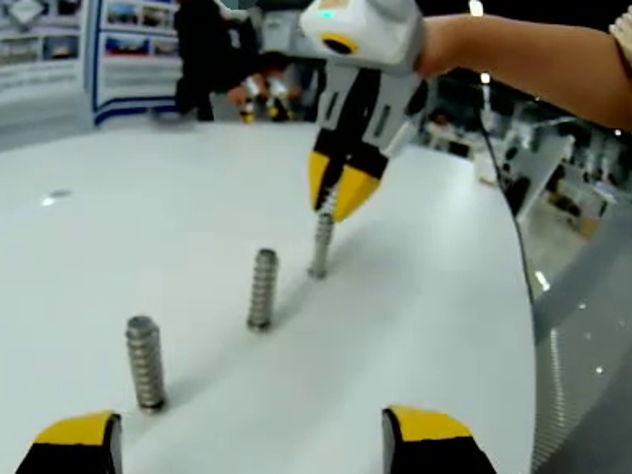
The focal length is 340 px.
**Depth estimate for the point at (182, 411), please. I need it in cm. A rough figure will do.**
15 cm

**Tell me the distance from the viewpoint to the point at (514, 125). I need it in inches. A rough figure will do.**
168 in

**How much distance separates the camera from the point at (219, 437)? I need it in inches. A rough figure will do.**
6 in

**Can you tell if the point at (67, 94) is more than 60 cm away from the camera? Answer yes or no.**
yes

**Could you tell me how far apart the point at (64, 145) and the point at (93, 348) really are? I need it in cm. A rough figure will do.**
85 cm

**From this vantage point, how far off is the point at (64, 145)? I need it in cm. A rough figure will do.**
74 cm

